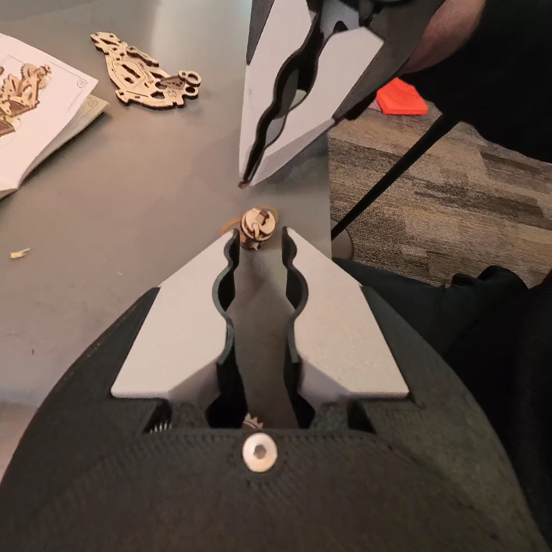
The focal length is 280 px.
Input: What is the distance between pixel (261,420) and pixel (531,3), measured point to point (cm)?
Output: ~30.6cm
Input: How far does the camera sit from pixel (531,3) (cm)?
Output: ~17.5cm
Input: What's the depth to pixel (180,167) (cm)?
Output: ~19.7cm
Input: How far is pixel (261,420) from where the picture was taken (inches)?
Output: ~6.2in
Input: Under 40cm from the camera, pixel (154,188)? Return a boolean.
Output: true
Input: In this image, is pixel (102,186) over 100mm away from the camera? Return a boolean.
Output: true
